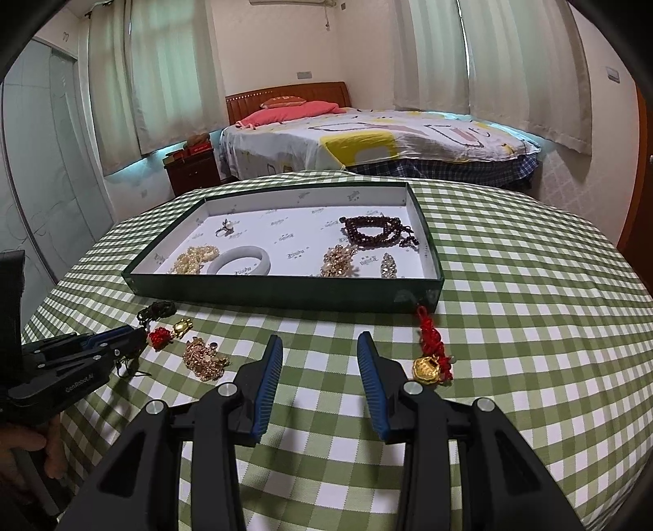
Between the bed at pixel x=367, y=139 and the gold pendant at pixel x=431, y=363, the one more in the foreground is the gold pendant.
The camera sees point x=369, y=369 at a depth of 3.7 inches.
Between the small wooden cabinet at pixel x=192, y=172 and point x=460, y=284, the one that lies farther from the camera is the small wooden cabinet at pixel x=192, y=172.
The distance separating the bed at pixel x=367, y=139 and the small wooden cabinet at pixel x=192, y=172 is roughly 73.5 inches.
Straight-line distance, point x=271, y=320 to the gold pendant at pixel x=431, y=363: 4.9 inches.
